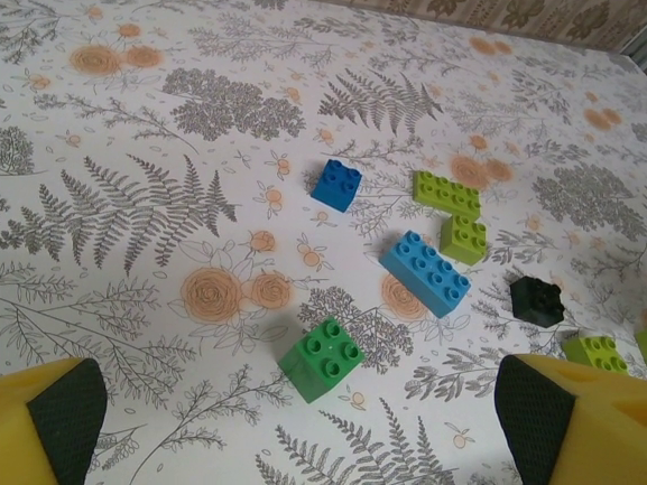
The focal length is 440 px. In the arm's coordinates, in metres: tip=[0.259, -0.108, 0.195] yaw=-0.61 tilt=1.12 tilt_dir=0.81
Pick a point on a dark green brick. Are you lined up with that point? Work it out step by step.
Dark green brick: pixel (322, 358)
Going straight down, the gripper lands at: (200, 475)
Error right in the image ≈ 0.058 m
Error up in the image ≈ 0.055 m
Image right, in the arm's axes = (cos(yaw), sin(yaw)) = (cos(-0.61), sin(-0.61)) = (0.820, -0.573)
Image up, in the arm's axes = (-sin(yaw), cos(yaw)) = (0.573, 0.820)
Move = error right * image right + error up * image up = 0.058 * (0.820, -0.573) + 0.055 * (0.573, 0.820) = (0.079, 0.012) m
Target = tip + move = (0.259, -0.108) + (0.079, 0.012) = (0.338, -0.096) m
Distance to move = sqrt(0.079^2 + 0.012^2) = 0.080 m
Lined up (within 0.02 m)? 0.080 >= 0.02, so no
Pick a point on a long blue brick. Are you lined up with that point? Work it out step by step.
Long blue brick: pixel (425, 272)
Going straight down, the gripper lands at: (200, 475)
Error right in the image ≈ 0.150 m
Error up in the image ≈ 0.136 m
Image right, in the arm's axes = (cos(yaw), sin(yaw)) = (cos(-0.61), sin(-0.61)) = (0.820, -0.573)
Image up, in the arm's axes = (-sin(yaw), cos(yaw)) = (0.573, 0.820)
Move = error right * image right + error up * image up = 0.150 * (0.820, -0.573) + 0.136 * (0.573, 0.820) = (0.201, 0.026) m
Target = tip + move = (0.259, -0.108) + (0.201, 0.026) = (0.460, -0.082) m
Distance to move = sqrt(0.201^2 + 0.026^2) = 0.203 m
Lined up (within 0.02 m)? 0.203 >= 0.02, so no
